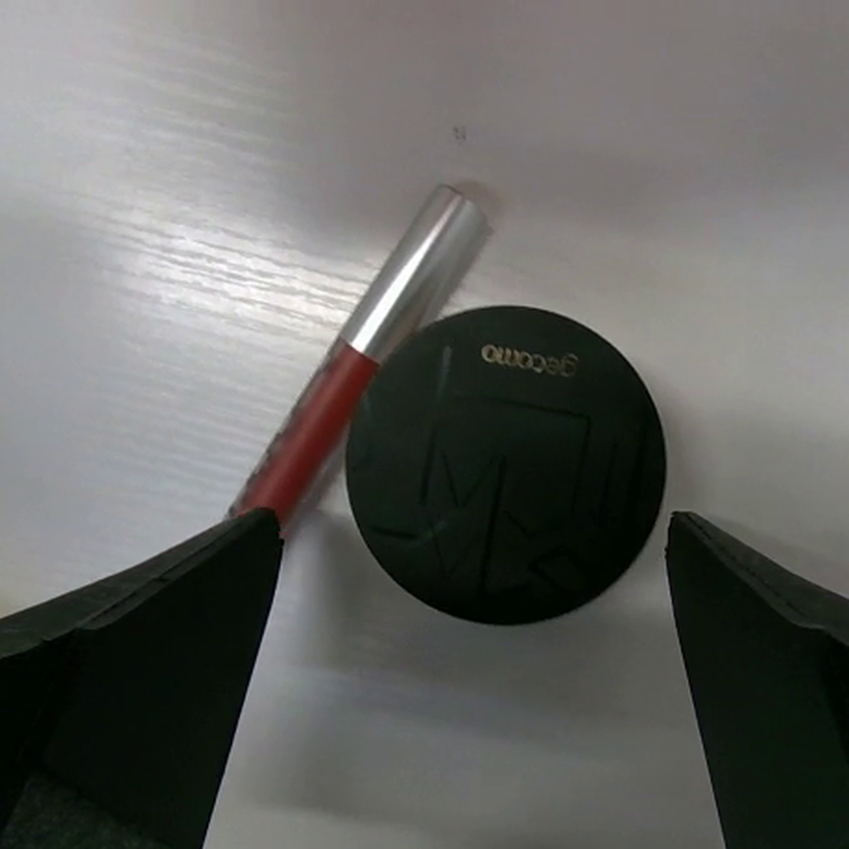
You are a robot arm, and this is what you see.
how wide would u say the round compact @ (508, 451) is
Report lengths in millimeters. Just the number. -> 61
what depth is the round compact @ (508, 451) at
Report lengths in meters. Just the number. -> 0.138
